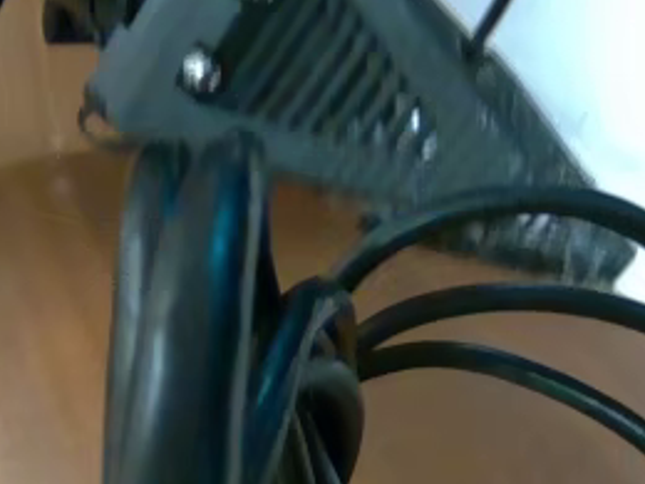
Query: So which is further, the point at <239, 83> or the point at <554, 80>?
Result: point at <554, 80>
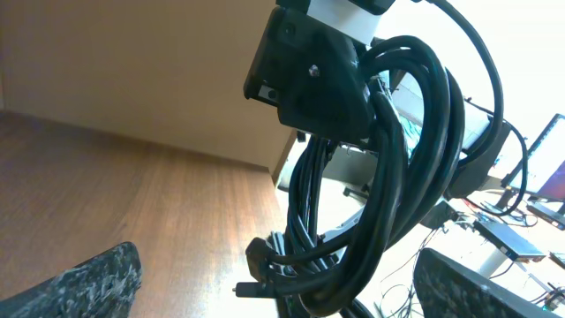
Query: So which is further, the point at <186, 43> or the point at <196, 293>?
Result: point at <186, 43>
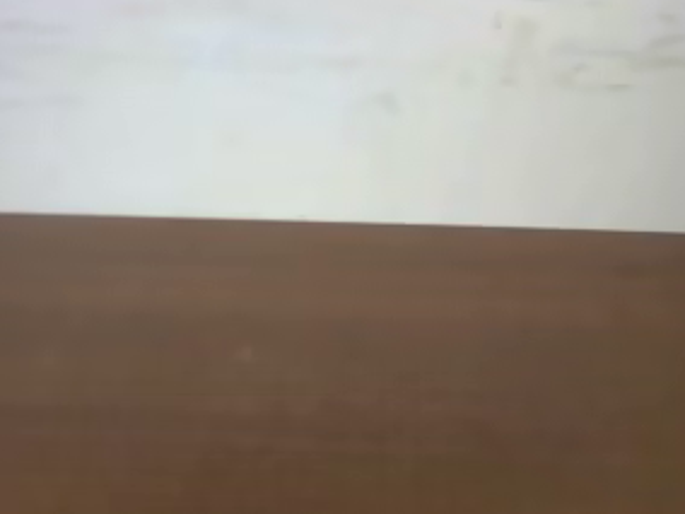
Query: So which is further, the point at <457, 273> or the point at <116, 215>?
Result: point at <116, 215>
